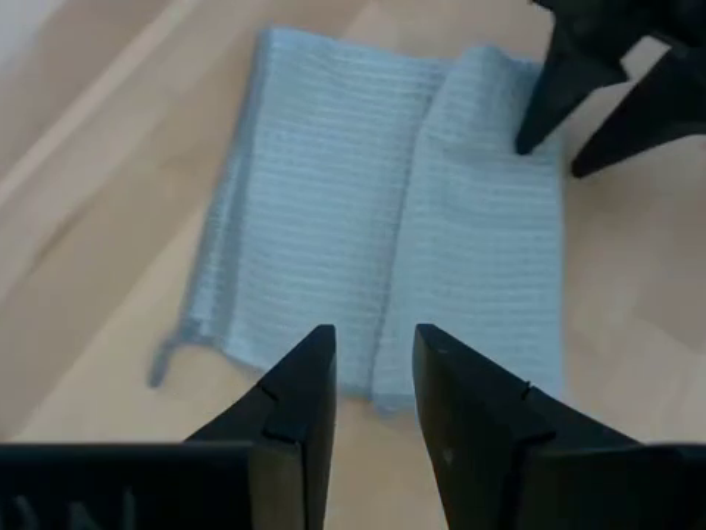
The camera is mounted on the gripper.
> Need the farther of the spot at pixel x=118, y=426 and the spot at pixel x=558, y=379 from the camera. Answer in a sentence.
My answer is the spot at pixel x=558, y=379.
> 200 mm: is the spot at pixel x=183, y=66 farther than that from the camera? Write 1 for yes and 0 for no.
1
> Looking at this photo, what's the depth of the spot at pixel x=131, y=396? Tell me briefly.
About 231 mm from the camera.
